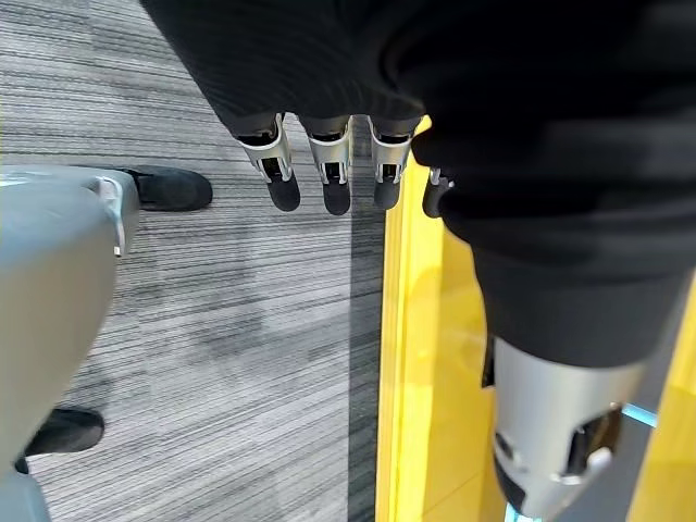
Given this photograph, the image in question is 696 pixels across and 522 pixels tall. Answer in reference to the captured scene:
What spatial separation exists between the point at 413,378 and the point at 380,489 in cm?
22.7

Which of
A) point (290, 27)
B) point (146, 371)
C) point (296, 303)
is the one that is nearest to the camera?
point (290, 27)

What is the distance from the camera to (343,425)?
29.90 inches

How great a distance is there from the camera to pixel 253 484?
658 millimetres

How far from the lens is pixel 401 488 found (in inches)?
23.77

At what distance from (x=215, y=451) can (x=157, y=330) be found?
0.248 m

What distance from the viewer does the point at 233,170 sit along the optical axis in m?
0.559

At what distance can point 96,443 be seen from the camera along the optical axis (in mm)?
499

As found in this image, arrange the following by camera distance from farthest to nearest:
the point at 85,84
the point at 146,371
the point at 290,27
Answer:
the point at 146,371 → the point at 85,84 → the point at 290,27

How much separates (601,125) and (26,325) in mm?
220

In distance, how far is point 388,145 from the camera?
0.146 meters

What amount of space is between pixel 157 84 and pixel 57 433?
1.660ft

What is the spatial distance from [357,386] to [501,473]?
27.71 inches

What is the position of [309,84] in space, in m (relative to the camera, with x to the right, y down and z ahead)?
(-0.010, -0.044, 0.077)

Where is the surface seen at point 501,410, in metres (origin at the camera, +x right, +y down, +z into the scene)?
(0.035, 0.031, 0.082)

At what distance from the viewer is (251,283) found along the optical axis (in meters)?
0.600

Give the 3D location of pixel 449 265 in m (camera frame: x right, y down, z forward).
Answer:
(0.167, -0.026, 0.604)

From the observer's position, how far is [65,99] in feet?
1.444

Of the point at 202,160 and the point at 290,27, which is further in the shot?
the point at 202,160

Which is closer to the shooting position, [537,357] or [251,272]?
[537,357]

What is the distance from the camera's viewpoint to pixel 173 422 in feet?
1.847

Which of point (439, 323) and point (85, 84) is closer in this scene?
point (85, 84)

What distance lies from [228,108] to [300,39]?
36 mm
